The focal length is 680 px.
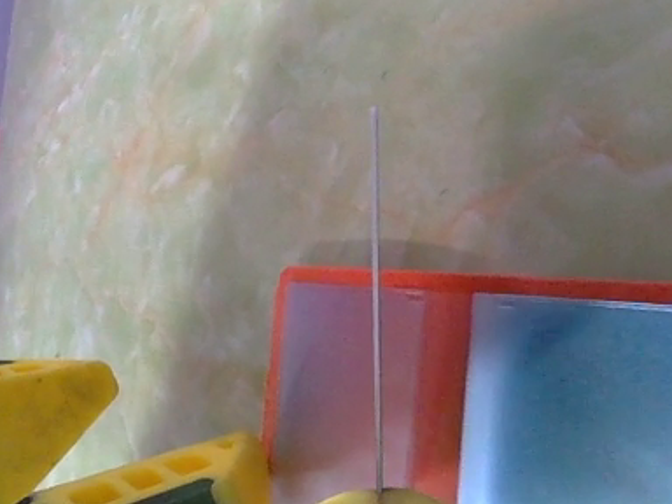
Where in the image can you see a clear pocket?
[331, 373]

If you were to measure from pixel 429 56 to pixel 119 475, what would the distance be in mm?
131

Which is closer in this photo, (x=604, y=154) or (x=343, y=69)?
(x=604, y=154)

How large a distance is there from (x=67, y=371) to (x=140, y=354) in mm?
48

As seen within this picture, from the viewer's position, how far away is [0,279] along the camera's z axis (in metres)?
0.482

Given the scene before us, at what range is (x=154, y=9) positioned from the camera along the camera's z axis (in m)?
0.325

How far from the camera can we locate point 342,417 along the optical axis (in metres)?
0.184

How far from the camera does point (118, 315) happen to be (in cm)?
32.1

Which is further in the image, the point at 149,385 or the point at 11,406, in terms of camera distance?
the point at 149,385

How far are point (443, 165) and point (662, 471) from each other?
0.092 m

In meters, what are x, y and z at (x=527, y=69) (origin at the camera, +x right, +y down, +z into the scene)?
(0.045, -0.042, 0.157)

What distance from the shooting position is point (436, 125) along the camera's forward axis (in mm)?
177

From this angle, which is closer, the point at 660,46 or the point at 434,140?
the point at 660,46

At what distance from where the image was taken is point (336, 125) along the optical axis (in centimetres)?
20.9

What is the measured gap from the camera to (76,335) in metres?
0.361

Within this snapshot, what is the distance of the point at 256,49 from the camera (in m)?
0.250

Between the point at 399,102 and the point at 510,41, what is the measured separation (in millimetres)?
37

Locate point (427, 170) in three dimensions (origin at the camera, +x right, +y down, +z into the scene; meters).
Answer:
(0.024, -0.021, 0.178)
